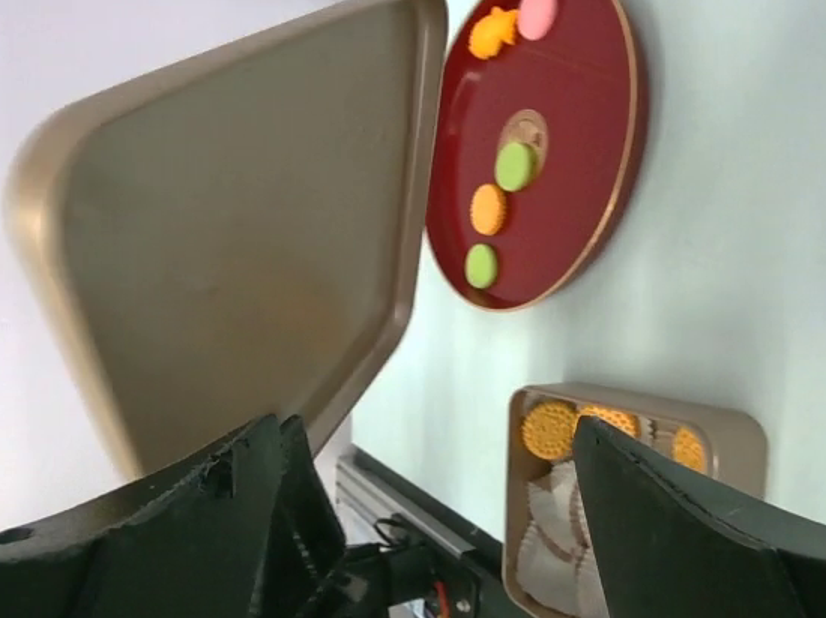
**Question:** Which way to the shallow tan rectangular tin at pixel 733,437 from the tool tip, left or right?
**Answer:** Right.

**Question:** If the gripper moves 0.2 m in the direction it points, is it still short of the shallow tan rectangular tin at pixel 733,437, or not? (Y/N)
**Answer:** N.

